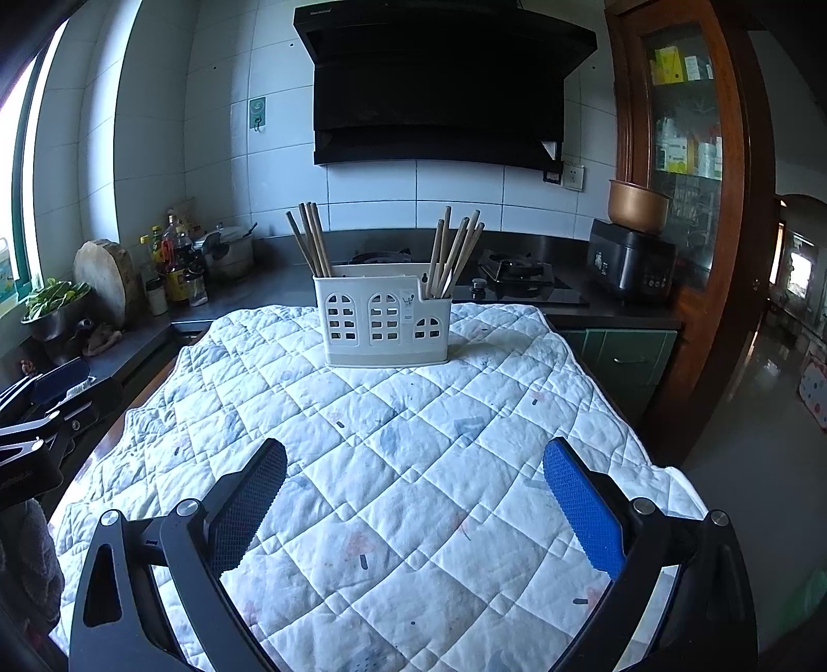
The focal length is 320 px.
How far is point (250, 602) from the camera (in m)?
0.171
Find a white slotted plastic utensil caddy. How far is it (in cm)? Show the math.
Location: (377, 320)
Edge pixels: (320, 317), (449, 313)
Size in the image = sqrt((449 - 320)^2 + (317 - 313)^2) = 129 px
True size ≈ 18.7 cm
Depth = focal length * true size / size in the image = 320 * 18.7 / 129 = 46.4 cm
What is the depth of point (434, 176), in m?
1.039
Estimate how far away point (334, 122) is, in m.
0.848
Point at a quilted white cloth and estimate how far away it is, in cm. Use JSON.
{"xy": [414, 539], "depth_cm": 24.2}
